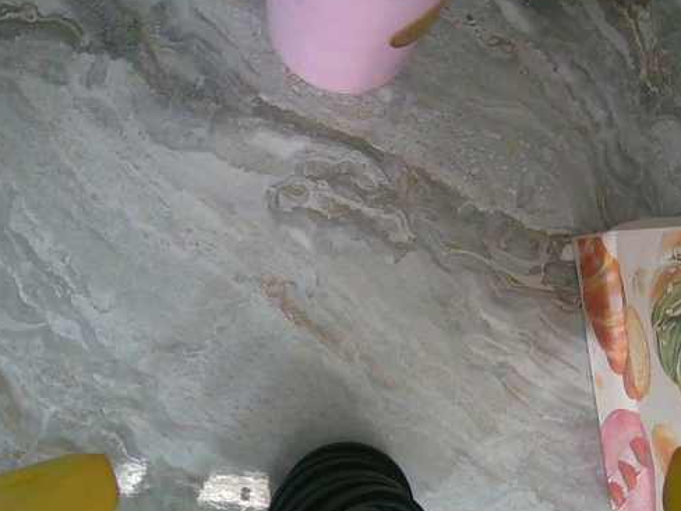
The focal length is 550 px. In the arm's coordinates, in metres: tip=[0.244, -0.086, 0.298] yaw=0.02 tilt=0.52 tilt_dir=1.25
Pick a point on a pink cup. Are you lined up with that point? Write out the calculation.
Pink cup: at (346, 24)
Where the gripper would land: (308, 343)
Offset right in the picture ≈ 0.013 m
Offset up in the picture ≈ 0.169 m
Picture right, in the arm's axes = (cos(yaw), sin(yaw)) = (cos(0.02), sin(0.02)) = (1.000, 0.020)
Picture up, in the arm's axes = (-sin(yaw), cos(yaw)) = (-0.020, 1.000)
Move = offset right · picture right + offset up · picture up = 0.013 · (1.000, 0.020) + 0.169 · (-0.020, 1.000) = (0.010, 0.169) m
Goal = tip + move = (0.244, -0.086) + (0.010, 0.169) = (0.254, 0.083) m
Distance to move = √(0.010² + 0.169²) = 0.169 m
Lined up (within 0.02 m)? 0.169 ≥ 0.02, so no
